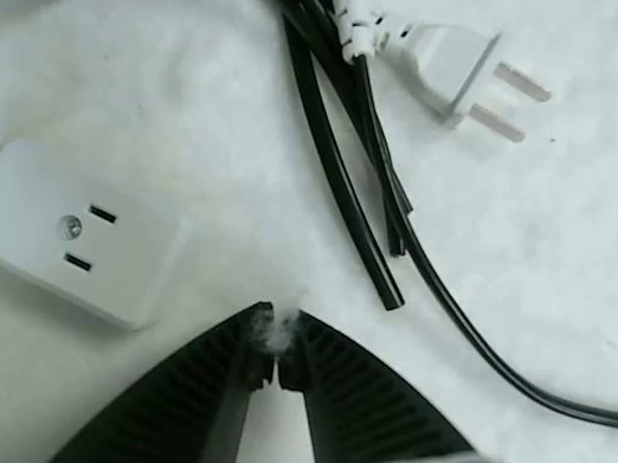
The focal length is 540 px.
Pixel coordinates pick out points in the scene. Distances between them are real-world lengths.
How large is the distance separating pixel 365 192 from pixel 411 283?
27 millimetres

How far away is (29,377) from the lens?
0.448ft

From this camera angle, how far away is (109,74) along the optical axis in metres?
0.14

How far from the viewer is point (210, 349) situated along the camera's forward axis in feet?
0.37

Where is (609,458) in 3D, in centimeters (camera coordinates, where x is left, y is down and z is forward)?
(-7.4, 5.6, 13.5)

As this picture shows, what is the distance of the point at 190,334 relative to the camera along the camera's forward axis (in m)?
0.14

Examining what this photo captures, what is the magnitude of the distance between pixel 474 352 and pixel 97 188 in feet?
0.33

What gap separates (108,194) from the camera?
0.12 m

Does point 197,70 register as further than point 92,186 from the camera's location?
Yes

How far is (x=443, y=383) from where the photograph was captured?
5.40 inches

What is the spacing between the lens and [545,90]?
143 mm

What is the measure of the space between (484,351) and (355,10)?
0.09 metres

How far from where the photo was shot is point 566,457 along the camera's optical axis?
0.442ft

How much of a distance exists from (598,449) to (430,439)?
0.07 metres

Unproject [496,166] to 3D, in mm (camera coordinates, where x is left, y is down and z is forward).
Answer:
(-49, -17, 143)

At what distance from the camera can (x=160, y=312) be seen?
0.454 ft

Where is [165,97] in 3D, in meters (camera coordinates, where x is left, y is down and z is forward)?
(0.039, -0.036, 0.145)

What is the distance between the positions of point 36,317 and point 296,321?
0.224ft

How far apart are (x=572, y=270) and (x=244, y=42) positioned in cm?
10.5
